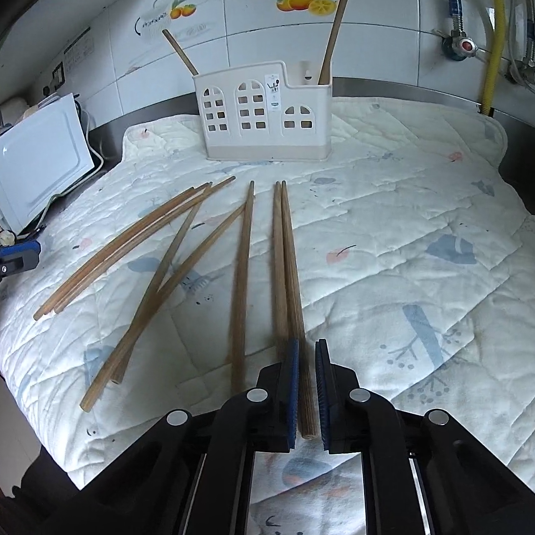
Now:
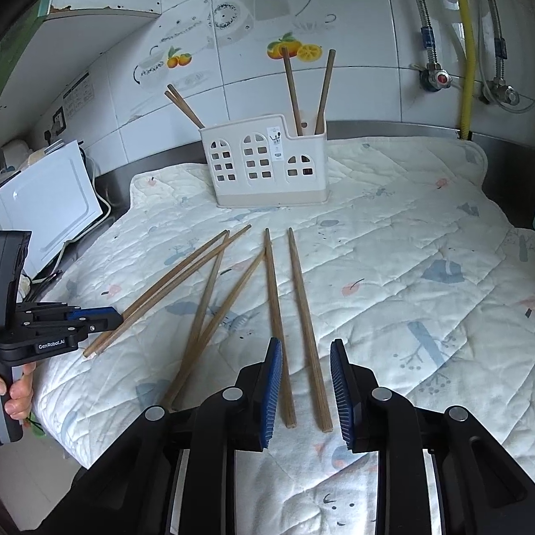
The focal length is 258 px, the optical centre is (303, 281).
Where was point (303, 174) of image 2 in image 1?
[301, 127]
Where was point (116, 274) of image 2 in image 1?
[90, 227]
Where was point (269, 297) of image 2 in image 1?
[238, 256]
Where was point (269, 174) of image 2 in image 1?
[263, 125]
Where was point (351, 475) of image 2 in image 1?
[305, 497]
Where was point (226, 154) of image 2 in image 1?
[219, 103]
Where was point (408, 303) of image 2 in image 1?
[406, 280]
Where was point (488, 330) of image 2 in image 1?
[500, 328]
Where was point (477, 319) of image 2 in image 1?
[488, 312]
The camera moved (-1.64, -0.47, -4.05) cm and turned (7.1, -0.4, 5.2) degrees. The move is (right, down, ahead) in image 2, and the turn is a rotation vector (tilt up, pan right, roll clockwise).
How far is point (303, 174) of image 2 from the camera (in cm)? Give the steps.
Match in image 1: (301, 127)
Lens distortion: too large to triangulate
Depth ≈ 34.8 cm
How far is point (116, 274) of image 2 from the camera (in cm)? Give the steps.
Match in image 1: (90, 227)
Lens distortion: too large to triangulate
Depth ≈ 29.6 cm
